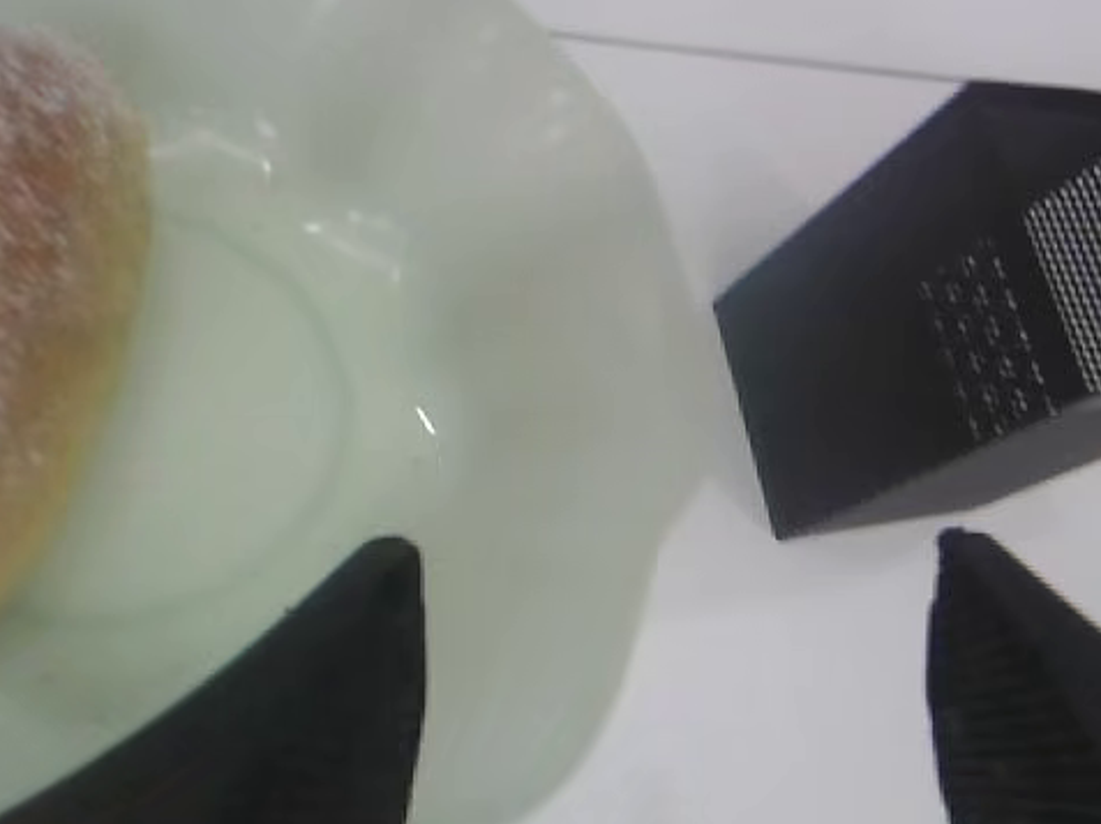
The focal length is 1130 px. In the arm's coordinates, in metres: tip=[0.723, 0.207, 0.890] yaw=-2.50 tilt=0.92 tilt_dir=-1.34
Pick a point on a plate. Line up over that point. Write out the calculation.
Plate: pixel (418, 319)
Spot straight below the gripper: (357, 731)
Error right in the image ≈ 0.002 m
Error up in the image ≈ 0.090 m
Image right, in the arm's axes = (cos(yaw), sin(yaw)) = (cos(-2.50), sin(-2.50)) = (-0.801, -0.598)
Image up, in the arm's axes = (-sin(yaw), cos(yaw)) = (0.598, -0.801)
Move = error right × image right + error up × image up = 0.002 × (-0.801, -0.598) + 0.090 × (0.598, -0.801) = (0.052, -0.073) m
Target = tip + move = (0.723, 0.207) + (0.052, -0.073) = (0.775, 0.134) m
Distance to move = √(0.052² + (-0.073)²) = 0.090 m
Already lined up (within 0.02 m)? 0.090 ≥ 0.02, so no
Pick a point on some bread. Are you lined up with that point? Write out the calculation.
Bread: pixel (35, 160)
Spot straight below the gripper: (357, 731)
Error right in the image ≈ -0.078 m
Error up in the image ≈ 0.088 m
Image right, in the arm's axes = (cos(yaw), sin(yaw)) = (cos(-2.50), sin(-2.50)) = (-0.801, -0.598)
Image up, in the arm's axes = (-sin(yaw), cos(yaw)) = (0.598, -0.801)
Move = error right × image right + error up × image up = -0.078 × (-0.801, -0.598) + 0.088 × (0.598, -0.801) = (0.115, -0.024) m
Target = tip + move = (0.723, 0.207) + (0.115, -0.024) = (0.838, 0.183) m
Distance to move = √(0.115² + (-0.024)²) = 0.117 m
Lined up (within 0.02 m)? 0.117 ≥ 0.02, so no
